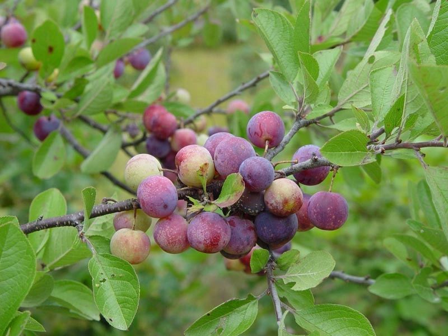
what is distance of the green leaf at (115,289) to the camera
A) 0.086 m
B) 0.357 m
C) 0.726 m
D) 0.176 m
B) 0.357 m
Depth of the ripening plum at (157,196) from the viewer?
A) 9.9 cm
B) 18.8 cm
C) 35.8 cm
C) 35.8 cm
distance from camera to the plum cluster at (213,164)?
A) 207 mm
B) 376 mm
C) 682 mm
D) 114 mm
B) 376 mm
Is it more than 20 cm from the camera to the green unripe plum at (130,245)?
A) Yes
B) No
A) Yes
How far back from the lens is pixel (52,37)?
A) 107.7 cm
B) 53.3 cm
B) 53.3 cm
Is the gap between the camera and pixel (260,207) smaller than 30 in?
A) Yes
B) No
A) Yes
